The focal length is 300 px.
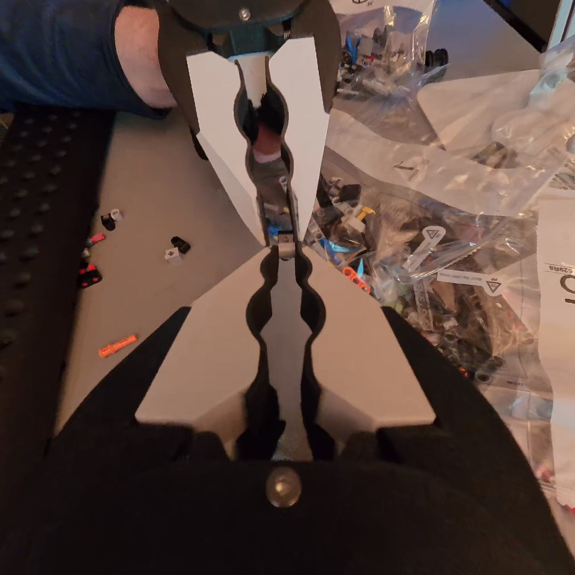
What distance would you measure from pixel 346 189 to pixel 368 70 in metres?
0.156

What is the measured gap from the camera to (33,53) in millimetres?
250

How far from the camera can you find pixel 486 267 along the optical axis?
0.638ft

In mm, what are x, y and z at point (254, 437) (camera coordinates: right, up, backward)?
(-20, -89, -183)

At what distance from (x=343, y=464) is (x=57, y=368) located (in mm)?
214

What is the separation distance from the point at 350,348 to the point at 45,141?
352 mm

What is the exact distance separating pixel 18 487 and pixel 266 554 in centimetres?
19.5

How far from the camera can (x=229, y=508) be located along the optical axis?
48 mm

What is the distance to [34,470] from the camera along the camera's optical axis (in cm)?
17.0

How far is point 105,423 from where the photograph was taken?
0.063 meters

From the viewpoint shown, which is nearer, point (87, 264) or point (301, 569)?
point (301, 569)

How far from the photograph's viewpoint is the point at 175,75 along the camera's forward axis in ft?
0.487

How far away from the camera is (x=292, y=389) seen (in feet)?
0.642

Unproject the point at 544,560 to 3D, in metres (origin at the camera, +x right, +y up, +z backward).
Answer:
(0.038, -0.040, -0.047)

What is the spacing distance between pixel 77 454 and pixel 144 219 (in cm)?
24.1

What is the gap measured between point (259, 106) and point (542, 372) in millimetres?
220

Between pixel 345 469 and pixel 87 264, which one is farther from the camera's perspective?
pixel 87 264

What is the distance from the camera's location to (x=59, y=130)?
0.286m

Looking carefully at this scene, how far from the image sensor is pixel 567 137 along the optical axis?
0.238m

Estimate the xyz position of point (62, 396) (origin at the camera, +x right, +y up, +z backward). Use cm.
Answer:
(-14.6, -7.1, -19.9)
